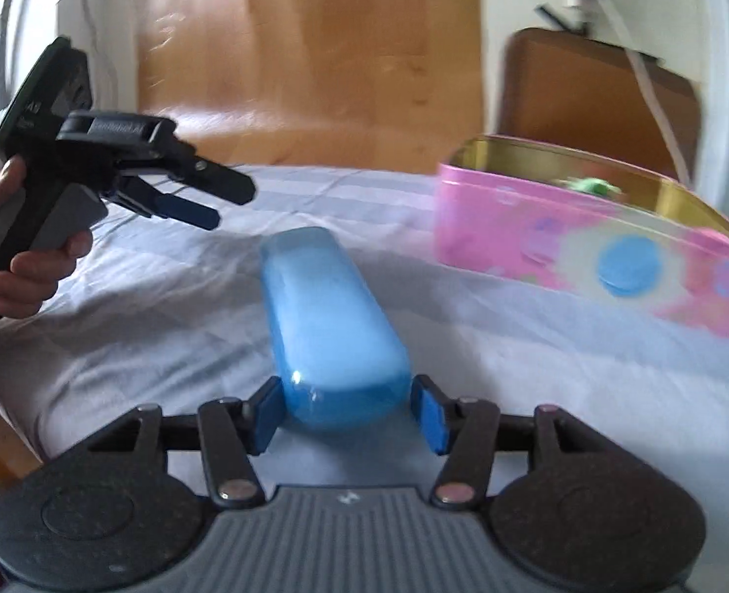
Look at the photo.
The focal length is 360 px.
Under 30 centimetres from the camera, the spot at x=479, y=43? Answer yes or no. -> no
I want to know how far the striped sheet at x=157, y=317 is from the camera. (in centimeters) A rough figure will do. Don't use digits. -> twenty-one centimetres
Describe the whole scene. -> A glossy blue, rounded oblong object lies on a pale cloth-covered surface, just in front of a black gripper's open jaws. A pink open box with a gold-coloured inside sits on the right, and a hand holds another black gripper-like device on the left. Behind them are a shiny brown panel and a brown chair-like back.
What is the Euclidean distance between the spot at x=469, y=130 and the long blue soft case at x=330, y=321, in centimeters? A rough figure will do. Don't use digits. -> fifty-three centimetres
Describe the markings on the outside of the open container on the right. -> It has a floral-looking design with a big blue dot in a pale patch on pink.
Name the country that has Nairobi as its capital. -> Kenya
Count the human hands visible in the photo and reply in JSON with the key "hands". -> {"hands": 1}
